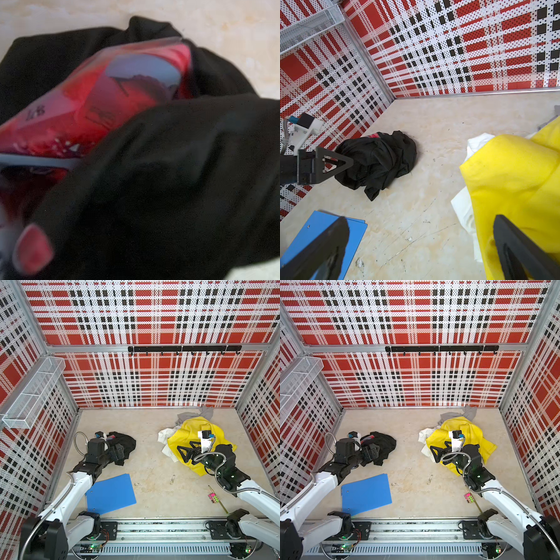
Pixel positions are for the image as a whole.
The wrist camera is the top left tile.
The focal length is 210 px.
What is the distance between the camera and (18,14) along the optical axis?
9.54 inches

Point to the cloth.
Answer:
(171, 188)

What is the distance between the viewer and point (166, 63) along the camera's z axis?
0.404 feet

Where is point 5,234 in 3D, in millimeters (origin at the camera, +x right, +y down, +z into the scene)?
(-40, 28, 80)

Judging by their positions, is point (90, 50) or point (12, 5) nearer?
point (90, 50)

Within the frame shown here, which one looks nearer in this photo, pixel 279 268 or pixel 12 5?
pixel 279 268

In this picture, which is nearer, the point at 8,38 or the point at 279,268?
the point at 279,268

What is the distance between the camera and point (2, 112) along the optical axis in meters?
0.194

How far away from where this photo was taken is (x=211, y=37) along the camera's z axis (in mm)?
257

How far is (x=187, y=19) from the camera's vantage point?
0.261 meters

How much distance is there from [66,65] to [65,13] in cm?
7.1

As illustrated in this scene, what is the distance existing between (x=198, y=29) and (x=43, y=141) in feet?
0.780

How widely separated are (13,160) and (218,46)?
0.810ft

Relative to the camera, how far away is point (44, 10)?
0.246 metres

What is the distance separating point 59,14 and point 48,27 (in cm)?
1.8

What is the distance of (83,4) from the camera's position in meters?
0.253

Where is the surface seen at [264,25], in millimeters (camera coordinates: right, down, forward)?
(178, -156, 272)

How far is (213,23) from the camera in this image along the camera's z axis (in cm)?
26.4
